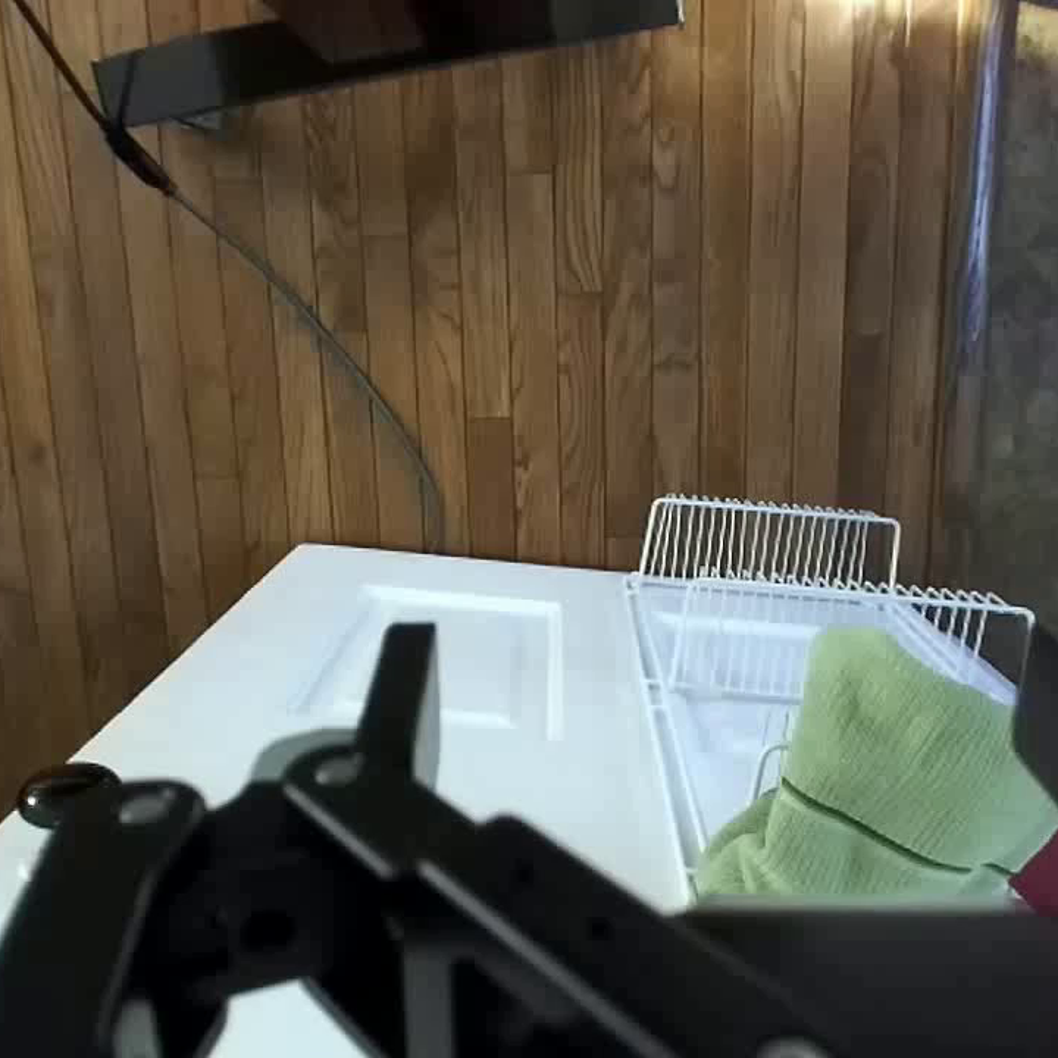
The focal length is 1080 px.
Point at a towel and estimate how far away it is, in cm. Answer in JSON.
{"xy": [904, 817], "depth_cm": 48.3}
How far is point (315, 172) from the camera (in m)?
1.248
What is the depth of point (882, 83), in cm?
119.4
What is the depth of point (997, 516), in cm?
127.5
